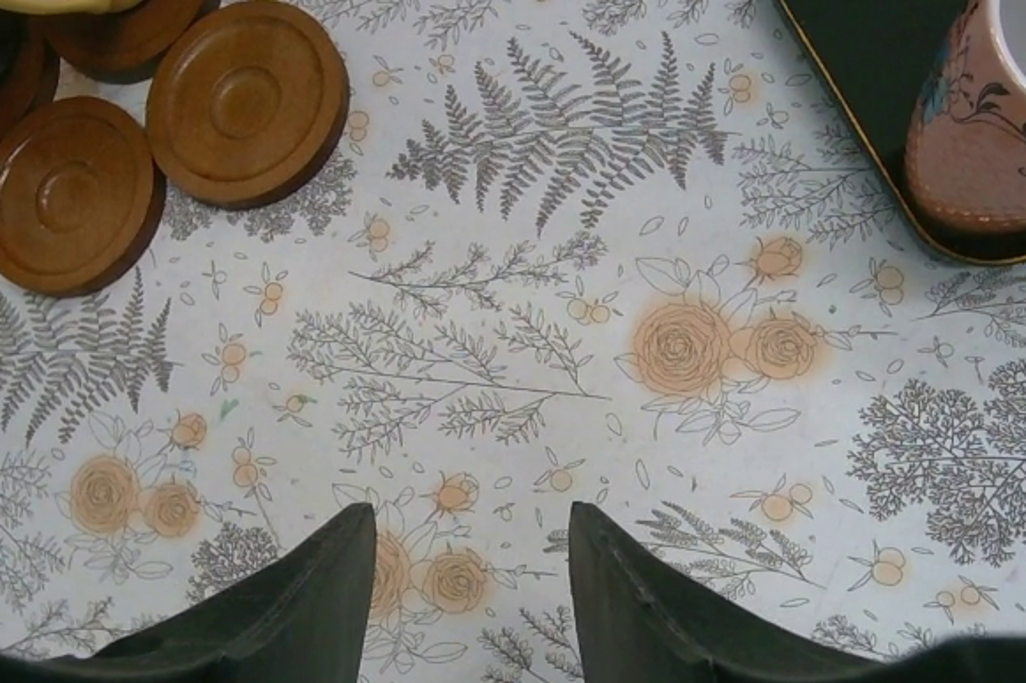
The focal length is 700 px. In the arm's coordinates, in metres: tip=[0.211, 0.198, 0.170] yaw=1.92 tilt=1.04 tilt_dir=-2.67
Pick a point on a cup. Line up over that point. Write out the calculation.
Cup: pixel (973, 149)
Going straight down, the gripper lands at: (556, 530)
Gap right in the image ≈ 0.142 m
Gap up in the image ≈ 0.116 m
Image right, in the arm's axes = (cos(yaw), sin(yaw)) = (cos(1.92), sin(1.92)) = (-0.342, 0.940)
Image up, in the arm's axes = (-sin(yaw), cos(yaw)) = (-0.940, -0.342)
Move = gap right × image right + gap up × image up = 0.142 × (-0.342, 0.940) + 0.116 × (-0.940, -0.342) = (-0.158, 0.094) m
Goal = tip + move = (0.211, 0.198) + (-0.158, 0.094) = (0.053, 0.292) m
Distance to move = √((-0.158)² + 0.094²) = 0.184 m
Lined up before moving (within 0.02 m)? 0.184 ≥ 0.02, so no
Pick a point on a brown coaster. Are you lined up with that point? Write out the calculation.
Brown coaster: pixel (251, 92)
Going straight down, the gripper lands at: (556, 530)
Gap right in the image ≈ -0.150 m
Gap up in the image ≈ 0.223 m
Image right, in the arm's axes = (cos(yaw), sin(yaw)) = (cos(1.92), sin(1.92)) = (-0.342, 0.940)
Image up, in the arm's axes = (-sin(yaw), cos(yaw)) = (-0.940, -0.342)
Move = gap right × image right + gap up × image up = -0.150 × (-0.342, 0.940) + 0.223 × (-0.940, -0.342) = (-0.158, -0.217) m
Goal = tip + move = (0.211, 0.198) + (-0.158, -0.217) = (0.053, -0.019) m
Distance to move = √((-0.158)² + (-0.217)²) = 0.268 m
Lined up (within 0.02 m)? 0.268 ≥ 0.02, so no
